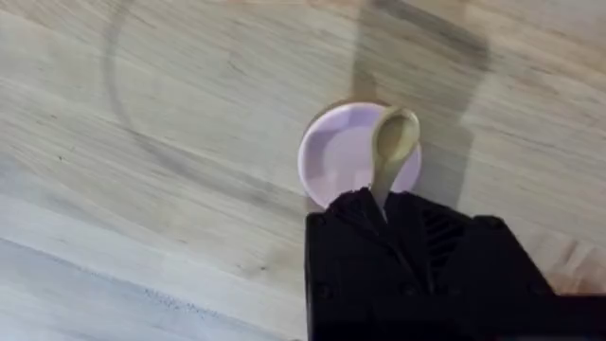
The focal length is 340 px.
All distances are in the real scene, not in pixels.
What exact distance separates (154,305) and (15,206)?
0.14m

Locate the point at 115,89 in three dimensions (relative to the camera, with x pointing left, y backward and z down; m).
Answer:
(0.122, -0.228, -0.056)

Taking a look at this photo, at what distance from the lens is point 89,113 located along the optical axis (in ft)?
0.78

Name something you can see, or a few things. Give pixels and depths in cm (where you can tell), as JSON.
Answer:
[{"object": "pink plate", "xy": [337, 155], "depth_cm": 23.2}, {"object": "small wooden spoon", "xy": [393, 140]}]

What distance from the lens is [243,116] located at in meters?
0.23

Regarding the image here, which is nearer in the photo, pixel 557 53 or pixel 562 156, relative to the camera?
pixel 557 53

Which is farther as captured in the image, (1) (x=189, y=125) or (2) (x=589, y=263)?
(2) (x=589, y=263)

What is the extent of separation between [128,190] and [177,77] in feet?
0.32

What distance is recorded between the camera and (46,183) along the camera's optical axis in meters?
0.26

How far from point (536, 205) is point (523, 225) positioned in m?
0.02

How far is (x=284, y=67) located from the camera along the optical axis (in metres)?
0.21

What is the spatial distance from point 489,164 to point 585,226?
0.294 feet

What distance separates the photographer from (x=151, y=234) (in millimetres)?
275

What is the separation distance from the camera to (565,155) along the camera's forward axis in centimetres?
22.5

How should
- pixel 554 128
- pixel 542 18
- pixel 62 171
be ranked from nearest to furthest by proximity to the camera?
pixel 542 18 < pixel 554 128 < pixel 62 171

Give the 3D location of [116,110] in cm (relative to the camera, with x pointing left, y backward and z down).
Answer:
(12.4, -23.4, -4.3)

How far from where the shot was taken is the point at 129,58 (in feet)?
0.72

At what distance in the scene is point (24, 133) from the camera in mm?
246
